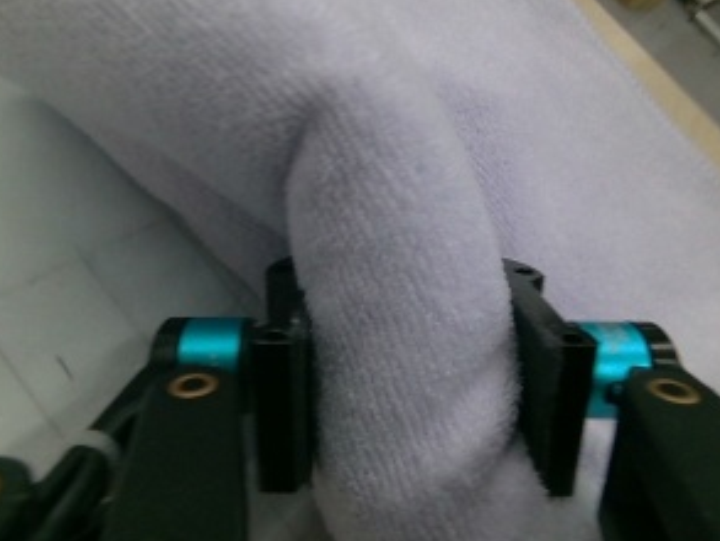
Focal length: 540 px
Question: Is the gap between the camera and the point at x=323, y=212 smaller than 5 centimetres?
Answer: Nope.

Question: Is the gap between the camera and the point at x=438, y=399 smaller than 10 centimetres?
Answer: Yep.

Question: Is the gap between the camera and the point at x=323, y=50 smaller than 4 centimetres?
Answer: Nope.

Question: Is the gap between the camera and the point at x=23, y=399 smaller than 19 centimetres?
Answer: Yep.

